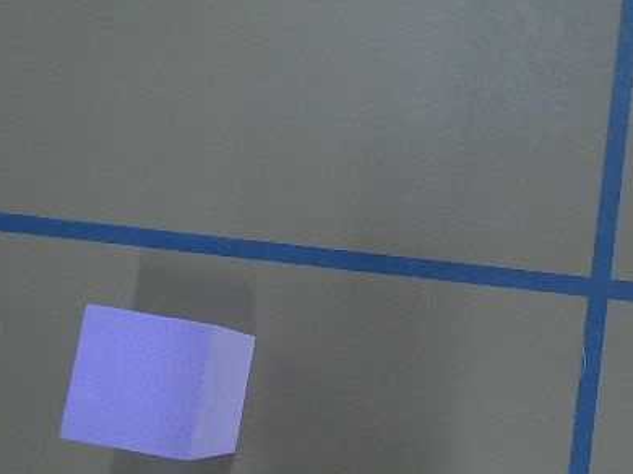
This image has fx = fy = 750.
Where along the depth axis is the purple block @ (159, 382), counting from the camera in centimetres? 33 centimeters
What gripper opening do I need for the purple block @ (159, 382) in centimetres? 8 centimeters
